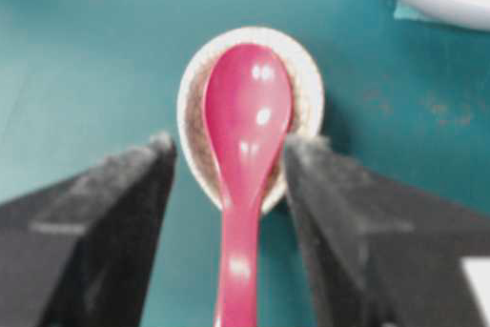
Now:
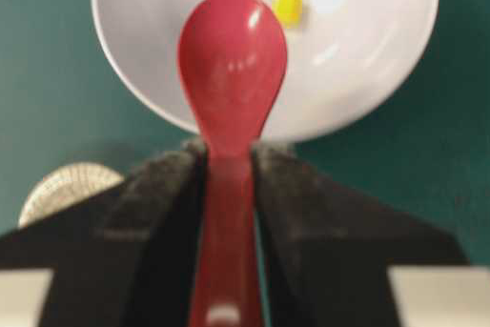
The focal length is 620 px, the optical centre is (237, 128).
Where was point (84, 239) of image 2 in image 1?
on the gripper
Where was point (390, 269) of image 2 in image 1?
on the gripper
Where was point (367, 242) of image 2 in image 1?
on the gripper
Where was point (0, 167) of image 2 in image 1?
[174, 38]
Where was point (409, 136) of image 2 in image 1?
out of view
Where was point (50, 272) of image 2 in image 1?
on the gripper
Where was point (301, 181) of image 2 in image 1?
on the gripper
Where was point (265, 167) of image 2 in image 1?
on the gripper
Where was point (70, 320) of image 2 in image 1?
on the gripper
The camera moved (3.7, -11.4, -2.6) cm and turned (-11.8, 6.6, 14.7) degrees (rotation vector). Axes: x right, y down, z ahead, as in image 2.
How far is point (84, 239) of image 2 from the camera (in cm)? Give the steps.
Match in image 1: it moves with the camera, so can't triangulate
Depth by eye: about 8.7 cm
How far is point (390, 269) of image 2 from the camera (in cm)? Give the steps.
Match in image 1: it moves with the camera, so can't triangulate
Depth by eye: about 8.1 cm
